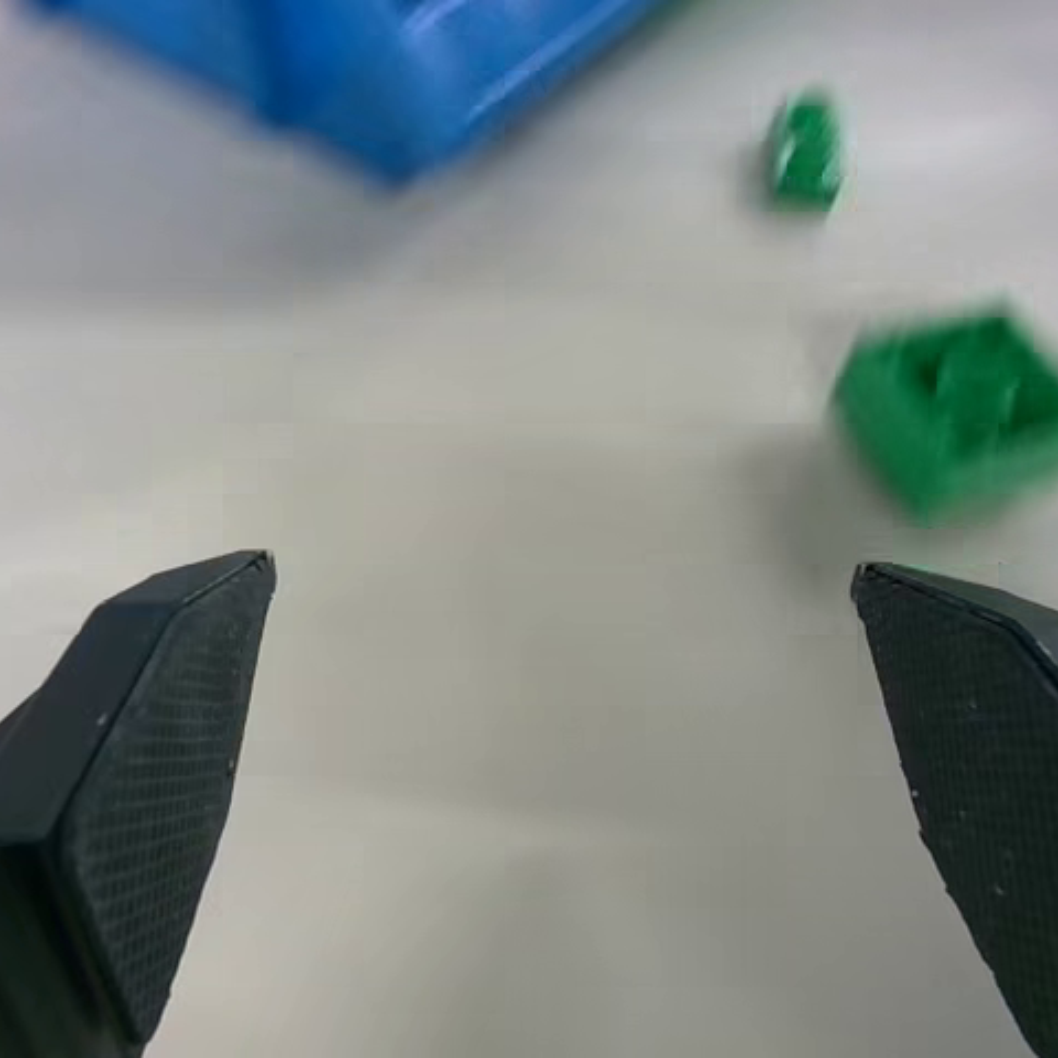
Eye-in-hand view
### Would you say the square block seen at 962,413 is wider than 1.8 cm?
yes

